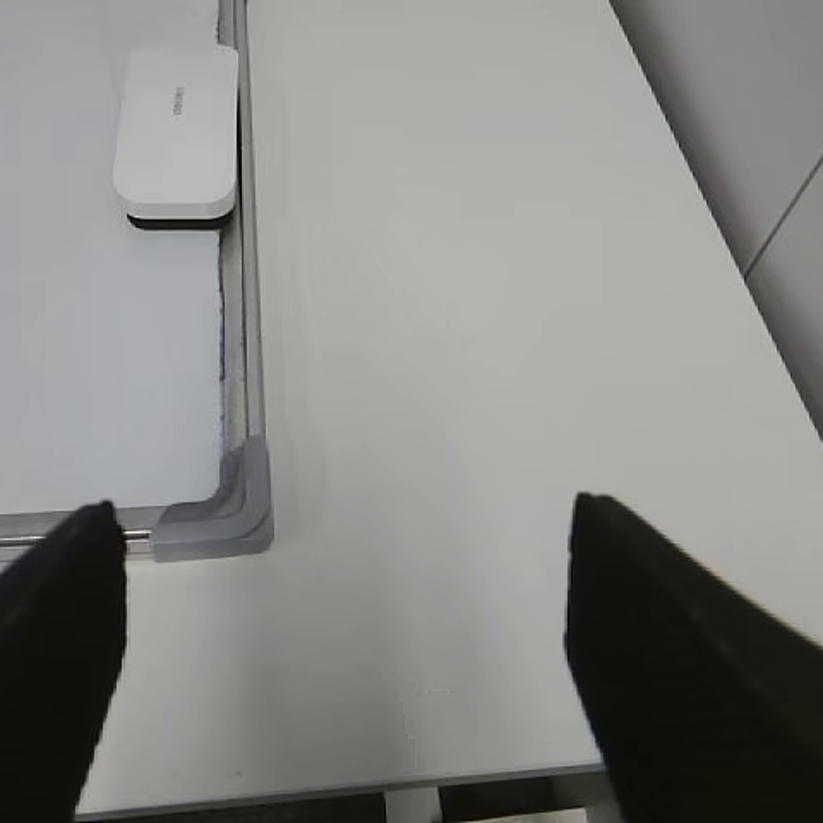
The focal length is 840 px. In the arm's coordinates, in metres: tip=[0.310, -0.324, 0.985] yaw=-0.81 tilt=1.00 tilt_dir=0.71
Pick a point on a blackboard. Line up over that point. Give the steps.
Blackboard: pixel (239, 343)
Spot straight below the gripper: (287, 779)
Offset right in the image ≈ -0.027 m
Offset up in the image ≈ 0.189 m
Image right, in the arm's axes = (cos(yaw), sin(yaw)) = (cos(-0.81), sin(-0.81)) = (0.689, -0.724)
Image up, in the arm's axes = (-sin(yaw), cos(yaw)) = (0.724, 0.689)
Move = offset right · image right + offset up · image up = -0.027 · (0.689, -0.724) + 0.189 · (0.724, 0.689) = (0.118, 0.150) m
Target = tip + move = (0.310, -0.324) + (0.118, 0.150) = (0.428, -0.174) m
Length of the move = √(0.118² + 0.150²) = 0.191 m
Lined up before the move (within 0.02 m)? 0.191 ≥ 0.02, so no
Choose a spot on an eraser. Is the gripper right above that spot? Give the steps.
Eraser: pixel (177, 131)
Spot straight below the gripper: (287, 779)
Offset right in the image ≈ -0.066 m
Offset up in the image ≈ 0.314 m
Image right, in the arm's axes = (cos(yaw), sin(yaw)) = (cos(-0.81), sin(-0.81)) = (0.689, -0.724)
Image up, in the arm's axes = (-sin(yaw), cos(yaw)) = (0.724, 0.689)
Move = offset right · image right + offset up · image up = -0.066 · (0.689, -0.724) + 0.314 · (0.724, 0.689) = (0.182, 0.264) m
Target = tip + move = (0.310, -0.324) + (0.182, 0.264) = (0.492, -0.060) m
Length of the move = √(0.182² + 0.264²) = 0.321 m
Lined up (within 0.02 m)? 0.321 ≥ 0.02, so no
